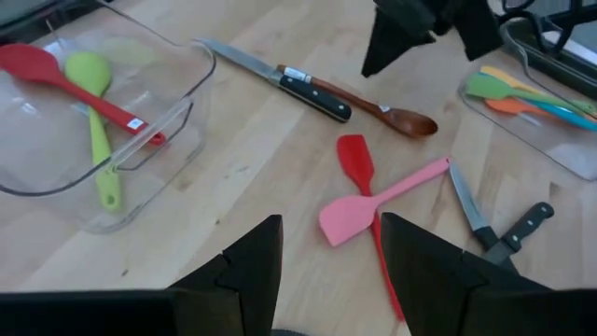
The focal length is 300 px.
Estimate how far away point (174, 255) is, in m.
0.263
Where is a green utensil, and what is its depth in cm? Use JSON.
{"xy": [486, 87], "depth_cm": 45.8}
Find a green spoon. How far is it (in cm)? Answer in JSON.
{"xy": [88, 73], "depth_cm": 31.7}
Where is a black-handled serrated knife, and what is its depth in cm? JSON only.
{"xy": [301, 90], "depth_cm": 37.1}
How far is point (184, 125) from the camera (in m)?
0.327
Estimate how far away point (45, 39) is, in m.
0.342
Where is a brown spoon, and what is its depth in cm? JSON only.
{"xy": [413, 124], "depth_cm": 38.7}
